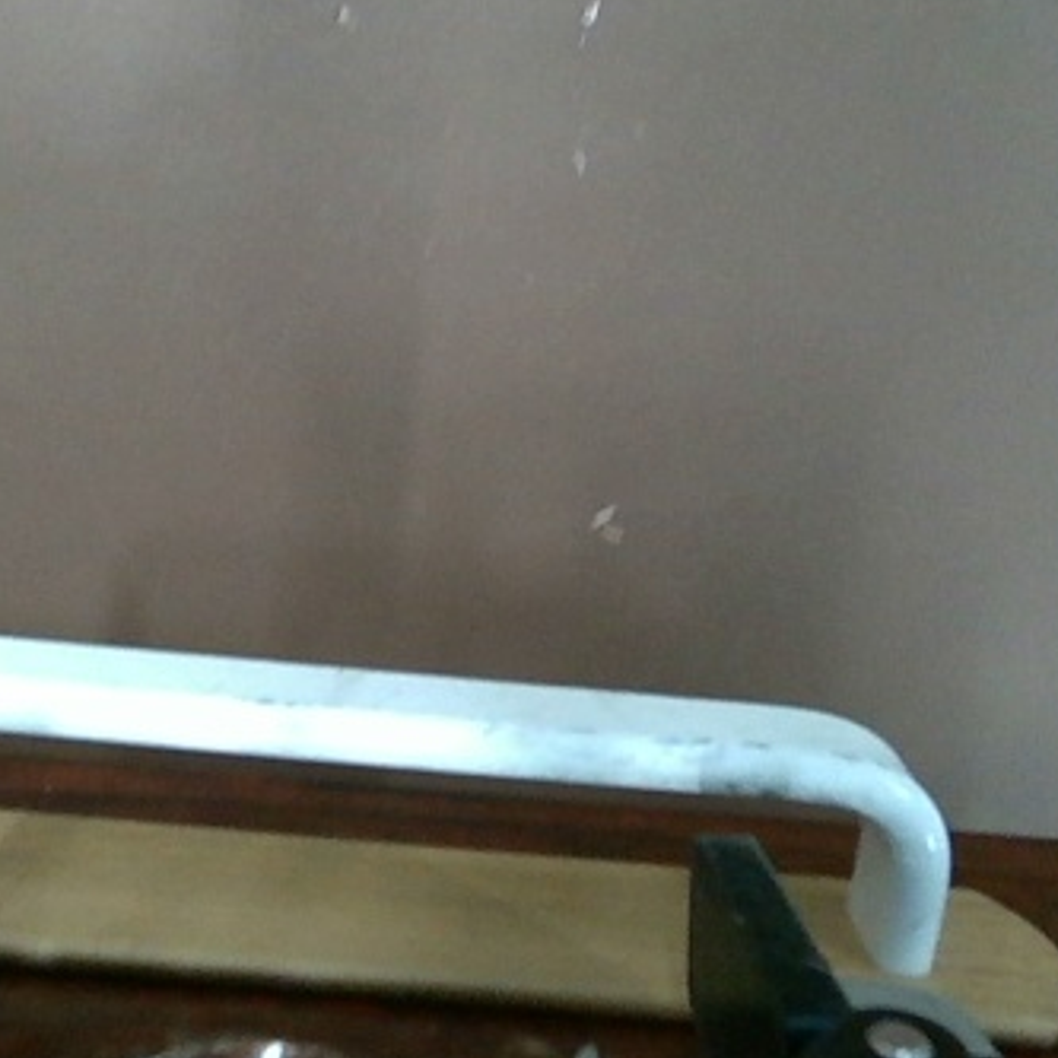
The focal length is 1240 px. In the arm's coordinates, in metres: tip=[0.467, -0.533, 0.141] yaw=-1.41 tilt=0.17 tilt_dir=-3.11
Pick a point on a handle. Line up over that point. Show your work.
Handle: at (300, 722)
Where the gripper would land: (326, 898)
Offset right in the image ≈ -0.001 m
Offset up in the image ≈ 0.029 m
Image right, in the arm's axes = (cos(yaw), sin(yaw)) = (cos(-1.41), sin(-1.41)) = (0.160, -0.987)
Image up, in the arm's axes = (-sin(yaw), cos(yaw)) = (0.987, 0.160)
Move = offset right * image right + offset up * image up = -0.001 * (0.160, -0.987) + 0.029 * (0.987, 0.160) = (0.028, 0.006) m
New position = tip + move = (0.467, -0.533) + (0.028, 0.006) = (0.495, -0.527) m
Length of the move = sqrt(0.028^2 + 0.006^2) = 0.029 m
Lined up already (within 0.02 m)? 0.029 >= 0.02, so no
